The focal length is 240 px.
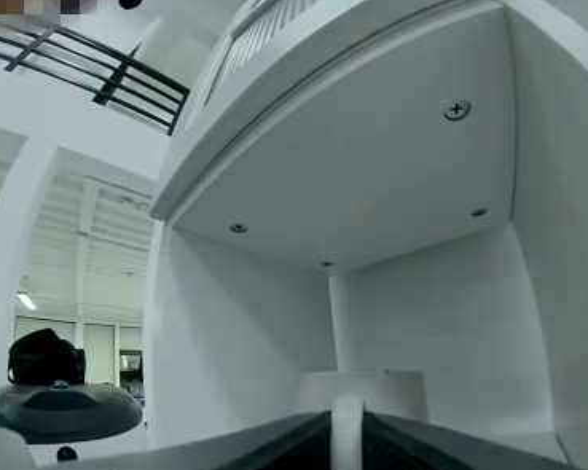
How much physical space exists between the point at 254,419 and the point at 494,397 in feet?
0.81

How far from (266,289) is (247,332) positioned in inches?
2.10

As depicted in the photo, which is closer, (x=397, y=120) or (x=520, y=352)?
(x=397, y=120)

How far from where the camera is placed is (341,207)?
20.0 cm

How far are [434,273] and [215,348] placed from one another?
248 millimetres

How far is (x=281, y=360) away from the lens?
0.23 metres

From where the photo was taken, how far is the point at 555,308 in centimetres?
10.4

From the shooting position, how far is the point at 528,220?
0.14 metres

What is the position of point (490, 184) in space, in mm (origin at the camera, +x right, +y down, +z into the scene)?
(150, -50, 155)

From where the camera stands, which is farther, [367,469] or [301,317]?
[301,317]

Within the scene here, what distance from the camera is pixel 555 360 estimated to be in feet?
0.34

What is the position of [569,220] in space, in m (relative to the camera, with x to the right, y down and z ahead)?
(0.124, -0.017, 0.069)

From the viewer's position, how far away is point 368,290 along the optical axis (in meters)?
0.31

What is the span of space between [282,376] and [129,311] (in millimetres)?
5253

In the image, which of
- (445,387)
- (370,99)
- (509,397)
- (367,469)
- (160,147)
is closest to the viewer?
(367,469)

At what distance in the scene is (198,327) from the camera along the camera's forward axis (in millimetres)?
192

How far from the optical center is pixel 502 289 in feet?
0.61

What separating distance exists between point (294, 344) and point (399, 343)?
130 millimetres

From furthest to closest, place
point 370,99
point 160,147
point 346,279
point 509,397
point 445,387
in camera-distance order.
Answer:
point 160,147 → point 346,279 → point 445,387 → point 509,397 → point 370,99

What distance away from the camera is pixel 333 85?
0.11 metres

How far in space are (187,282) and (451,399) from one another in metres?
0.29

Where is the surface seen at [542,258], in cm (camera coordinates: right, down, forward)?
(18.1, 0.6, 12.0)

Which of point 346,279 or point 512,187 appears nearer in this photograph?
point 512,187
